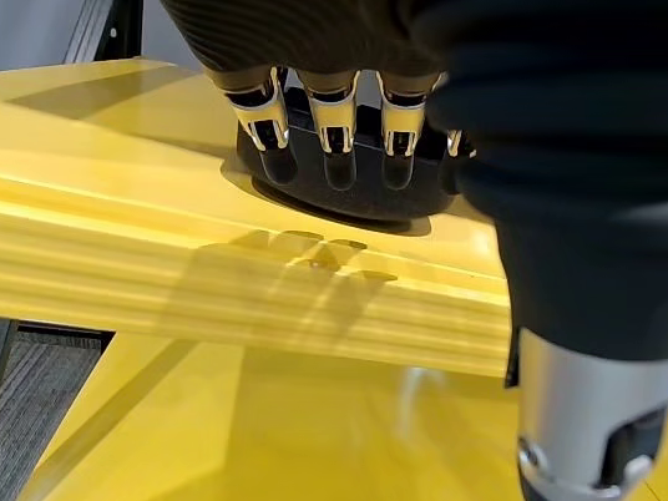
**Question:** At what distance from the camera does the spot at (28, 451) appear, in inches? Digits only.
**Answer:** 23.4

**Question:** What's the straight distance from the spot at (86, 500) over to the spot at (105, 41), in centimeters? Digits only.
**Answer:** 51.6

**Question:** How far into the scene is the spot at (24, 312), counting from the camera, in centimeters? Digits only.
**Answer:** 14.7

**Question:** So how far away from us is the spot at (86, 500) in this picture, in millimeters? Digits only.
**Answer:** 332

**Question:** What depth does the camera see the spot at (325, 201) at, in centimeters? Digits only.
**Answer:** 22.4

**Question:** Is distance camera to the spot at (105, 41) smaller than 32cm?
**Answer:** nope

